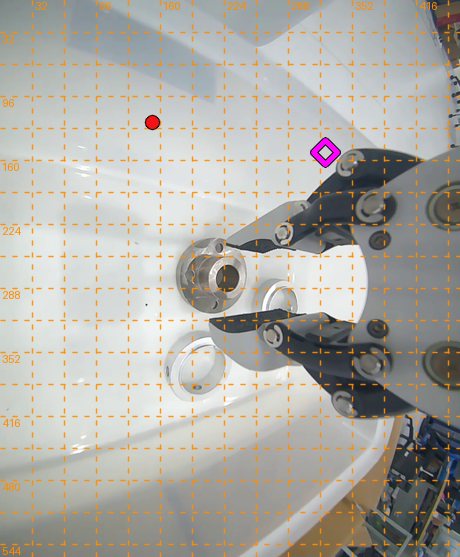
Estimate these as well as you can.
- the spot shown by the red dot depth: 12.6 cm.
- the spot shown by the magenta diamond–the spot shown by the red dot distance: 18.7 cm.
